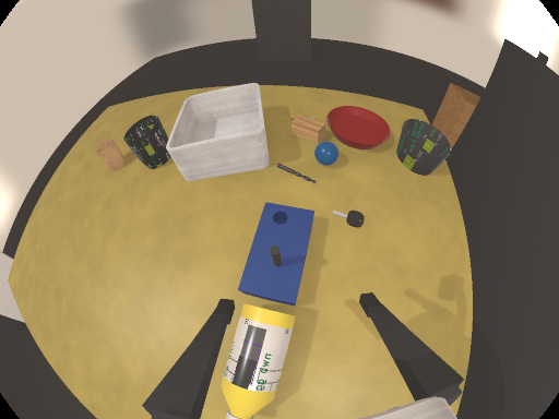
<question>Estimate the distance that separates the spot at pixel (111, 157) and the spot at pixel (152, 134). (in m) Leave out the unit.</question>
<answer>0.164</answer>
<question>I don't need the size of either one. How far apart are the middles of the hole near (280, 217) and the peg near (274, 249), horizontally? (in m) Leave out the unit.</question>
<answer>0.061</answer>
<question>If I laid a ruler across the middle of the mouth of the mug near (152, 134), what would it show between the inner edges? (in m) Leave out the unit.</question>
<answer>0.078</answer>
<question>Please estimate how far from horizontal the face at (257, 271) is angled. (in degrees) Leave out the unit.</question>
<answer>0</answer>
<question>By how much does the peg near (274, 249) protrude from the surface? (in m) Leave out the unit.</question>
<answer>0.047</answer>
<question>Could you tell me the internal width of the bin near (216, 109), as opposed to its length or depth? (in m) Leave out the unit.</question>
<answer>0.154</answer>
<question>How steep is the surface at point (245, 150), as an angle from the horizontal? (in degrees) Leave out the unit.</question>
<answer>90</answer>
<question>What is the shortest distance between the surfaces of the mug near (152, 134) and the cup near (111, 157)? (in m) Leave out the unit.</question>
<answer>0.048</answer>
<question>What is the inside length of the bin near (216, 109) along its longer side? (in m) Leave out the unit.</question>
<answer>0.176</answer>
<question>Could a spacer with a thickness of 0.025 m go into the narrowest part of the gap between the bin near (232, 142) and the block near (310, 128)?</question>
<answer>yes</answer>
